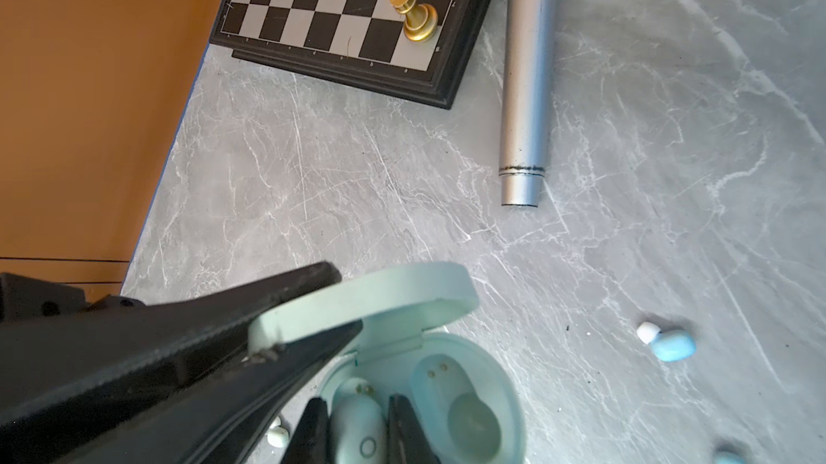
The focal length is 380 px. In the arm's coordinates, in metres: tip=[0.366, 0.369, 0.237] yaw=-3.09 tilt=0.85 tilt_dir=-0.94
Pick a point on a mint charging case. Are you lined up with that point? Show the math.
Mint charging case: at (510, 434)
Spot straight below the gripper: (353, 414)
Offset right in the picture ≈ 0.034 m
Offset up in the picture ≈ -0.003 m
Picture right, in the arm's axes = (cos(yaw), sin(yaw)) = (cos(-3.09), sin(-3.09)) = (-0.999, -0.052)
Picture up, in the arm's axes = (-sin(yaw), cos(yaw)) = (0.052, -0.999)
Move = offset right × picture right + offset up × picture up = 0.034 × (-0.999, -0.052) + (-0.003) × (0.052, -0.999) = (-0.034, 0.001) m
Target = tip + move = (0.366, 0.369) + (-0.034, 0.001) = (0.332, 0.370) m
Length of the move = √((-0.034)² + 0.001²) = 0.034 m
Lined up (within 0.02 m)? 0.034 ≥ 0.02, so no
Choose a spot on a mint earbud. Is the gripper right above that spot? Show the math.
Mint earbud: at (359, 450)
Spot straight below the gripper: (353, 414)
Offset right in the picture ≈ 0.004 m
Offset up in the picture ≈ -0.006 m
Picture right, in the arm's axes = (cos(yaw), sin(yaw)) = (cos(-3.09), sin(-3.09)) = (-0.999, -0.052)
Picture up, in the arm's axes = (-sin(yaw), cos(yaw)) = (0.052, -0.999)
Move = offset right × picture right + offset up × picture up = 0.004 × (-0.999, -0.052) + (-0.006) × (0.052, -0.999) = (-0.004, 0.006) m
Target = tip + move = (0.366, 0.369) + (-0.004, 0.006) = (0.362, 0.375) m
Length of the move = √((-0.004)² + 0.006²) = 0.007 m
Lined up (within 0.02 m)? 0.007 < 0.02, so yes
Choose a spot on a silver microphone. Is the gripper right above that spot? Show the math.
Silver microphone: at (527, 51)
Spot straight below the gripper: (353, 414)
Offset right in the picture ≈ 0.033 m
Offset up in the picture ≈ 0.185 m
Picture right, in the arm's axes = (cos(yaw), sin(yaw)) = (cos(-3.09), sin(-3.09)) = (-0.999, -0.052)
Picture up, in the arm's axes = (-sin(yaw), cos(yaw)) = (0.052, -0.999)
Move = offset right × picture right + offset up × picture up = 0.033 × (-0.999, -0.052) + 0.185 × (0.052, -0.999) = (-0.023, -0.187) m
Target = tip + move = (0.366, 0.369) + (-0.023, -0.187) = (0.343, 0.182) m
Length of the move = √((-0.023)² + (-0.187)²) = 0.188 m
Lined up (within 0.02 m)? 0.188 ≥ 0.02, so no
